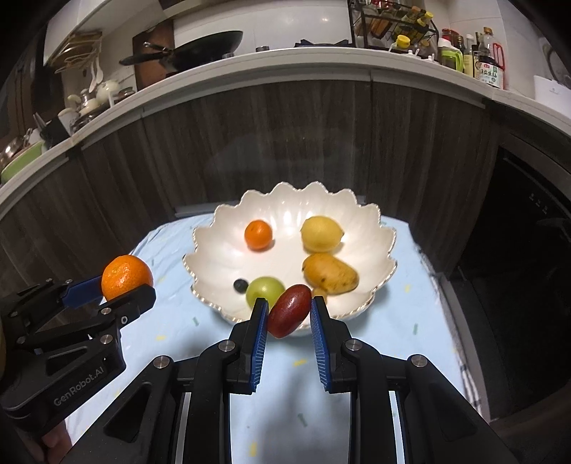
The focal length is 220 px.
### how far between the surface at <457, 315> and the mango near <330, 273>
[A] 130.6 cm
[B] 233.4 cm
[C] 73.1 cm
C

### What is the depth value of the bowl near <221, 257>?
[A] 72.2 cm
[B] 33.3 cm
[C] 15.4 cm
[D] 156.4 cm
B

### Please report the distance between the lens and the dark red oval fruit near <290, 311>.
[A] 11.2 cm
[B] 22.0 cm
A

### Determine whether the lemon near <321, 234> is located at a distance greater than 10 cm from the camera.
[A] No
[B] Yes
B

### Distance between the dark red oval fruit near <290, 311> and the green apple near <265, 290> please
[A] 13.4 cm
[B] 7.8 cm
A

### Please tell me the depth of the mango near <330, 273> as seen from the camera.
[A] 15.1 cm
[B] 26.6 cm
B

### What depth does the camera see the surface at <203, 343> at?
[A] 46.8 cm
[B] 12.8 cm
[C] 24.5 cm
C

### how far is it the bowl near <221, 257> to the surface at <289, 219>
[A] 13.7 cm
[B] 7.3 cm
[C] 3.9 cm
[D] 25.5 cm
A

